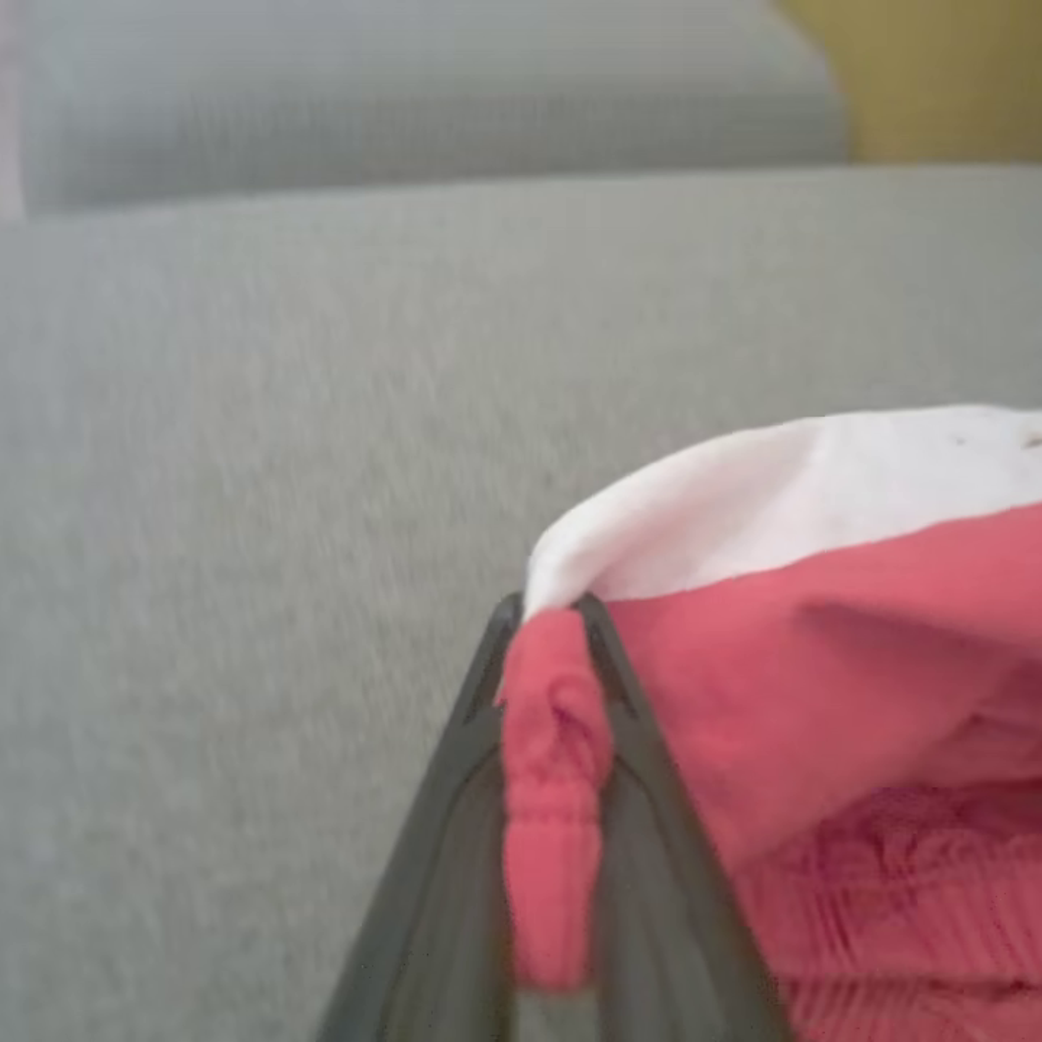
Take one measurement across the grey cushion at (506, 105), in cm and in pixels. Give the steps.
Physical size ≈ 53.6 cm
Endpoints: (25, 105), (841, 105)
Size in the image = 841 - 25 = 816 px
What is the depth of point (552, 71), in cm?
41.8
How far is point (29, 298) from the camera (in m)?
0.185
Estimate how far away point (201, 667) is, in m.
0.134
